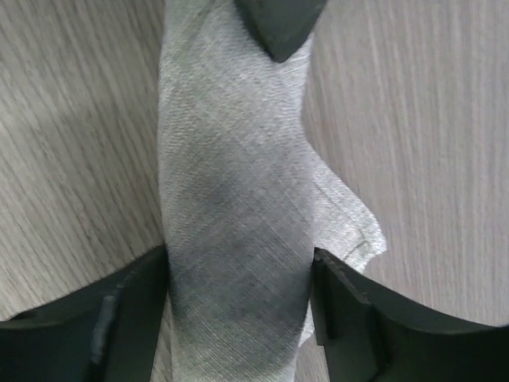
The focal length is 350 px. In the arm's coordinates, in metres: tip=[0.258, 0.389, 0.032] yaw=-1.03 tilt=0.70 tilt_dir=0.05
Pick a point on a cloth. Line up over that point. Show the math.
Cloth: at (250, 199)
Spot straight below the gripper: (238, 256)
Gap right in the picture ≈ -0.005 m, ignoring height (the point only appears right of the landing spot because of the viewpoint)
Gap up in the picture ≈ 0.031 m
Picture right, in the arm's axes = (cos(yaw), sin(yaw)) = (cos(-1.03), sin(-1.03)) = (0.515, -0.857)
Picture up, in the arm's axes = (-sin(yaw), cos(yaw)) = (0.857, 0.515)
Move = gap right * picture right + gap up * picture up = -0.005 * (0.515, -0.857) + 0.031 * (0.857, 0.515) = (0.024, 0.020) m
Goal = tip + move = (0.258, 0.389) + (0.024, 0.020) = (0.282, 0.409) m
Length of the move = sqrt(0.024^2 + 0.020^2) = 0.031 m
Already lined up (within 0.02 m)? 0.031 >= 0.02, so no
